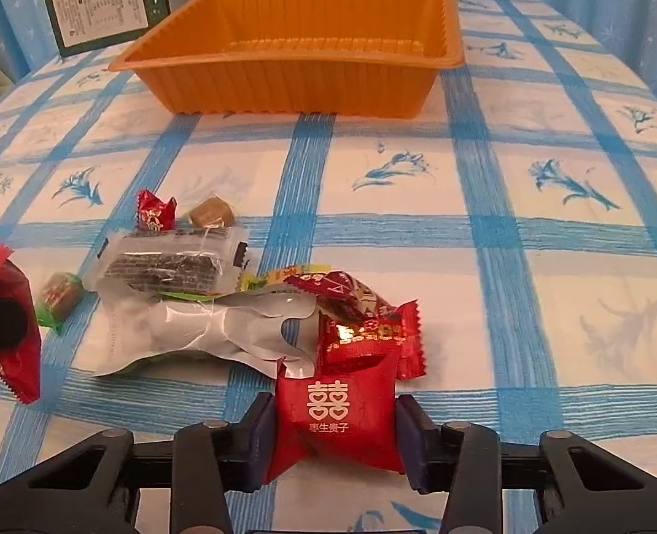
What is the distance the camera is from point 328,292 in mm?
193

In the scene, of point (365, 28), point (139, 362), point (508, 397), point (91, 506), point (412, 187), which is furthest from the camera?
point (365, 28)

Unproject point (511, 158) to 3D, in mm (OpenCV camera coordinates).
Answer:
(128, -78, 300)

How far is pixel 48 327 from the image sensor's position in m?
0.230

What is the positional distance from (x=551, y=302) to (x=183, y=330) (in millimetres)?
179

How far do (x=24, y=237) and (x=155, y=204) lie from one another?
0.409 feet

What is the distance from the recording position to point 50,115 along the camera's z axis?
0.429m

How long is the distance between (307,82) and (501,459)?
0.985 feet

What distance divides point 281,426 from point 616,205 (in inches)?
10.21

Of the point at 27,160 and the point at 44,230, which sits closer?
the point at 44,230

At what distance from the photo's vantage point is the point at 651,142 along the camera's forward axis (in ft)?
1.028

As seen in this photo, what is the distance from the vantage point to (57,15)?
530mm

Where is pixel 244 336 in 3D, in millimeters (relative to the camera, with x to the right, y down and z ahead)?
(-37, 30, 197)

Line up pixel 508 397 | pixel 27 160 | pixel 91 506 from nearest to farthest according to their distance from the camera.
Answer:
pixel 91 506, pixel 508 397, pixel 27 160

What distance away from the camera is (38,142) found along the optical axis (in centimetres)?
39.1

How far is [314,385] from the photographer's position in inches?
5.49

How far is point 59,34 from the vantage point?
55.2 cm

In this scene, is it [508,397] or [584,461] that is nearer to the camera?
[584,461]

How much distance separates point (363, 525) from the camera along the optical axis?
152 millimetres

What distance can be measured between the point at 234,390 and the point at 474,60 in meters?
0.389

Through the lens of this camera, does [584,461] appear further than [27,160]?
No

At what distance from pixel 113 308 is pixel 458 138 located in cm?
25.7

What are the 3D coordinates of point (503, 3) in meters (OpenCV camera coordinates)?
(0.265, -0.409, 0.585)
